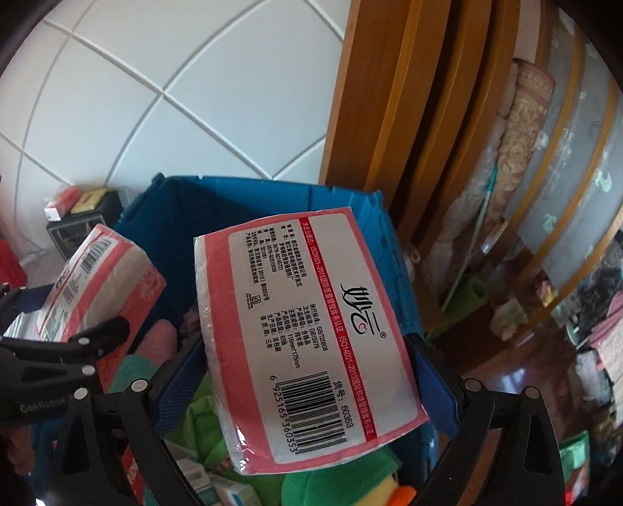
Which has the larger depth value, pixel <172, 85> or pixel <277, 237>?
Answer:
Pixel <172, 85>.
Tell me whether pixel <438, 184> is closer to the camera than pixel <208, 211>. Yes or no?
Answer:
No.
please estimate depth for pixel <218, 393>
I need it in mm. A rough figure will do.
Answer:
Roughly 82 mm.
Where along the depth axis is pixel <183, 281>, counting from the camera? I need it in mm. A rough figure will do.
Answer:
Roughly 453 mm.
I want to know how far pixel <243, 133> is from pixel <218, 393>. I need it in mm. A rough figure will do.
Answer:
Roughly 627 mm.
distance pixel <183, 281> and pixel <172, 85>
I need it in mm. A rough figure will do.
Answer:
Roughly 475 mm.
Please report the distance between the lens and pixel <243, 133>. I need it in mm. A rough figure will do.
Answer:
Roughly 549 mm.
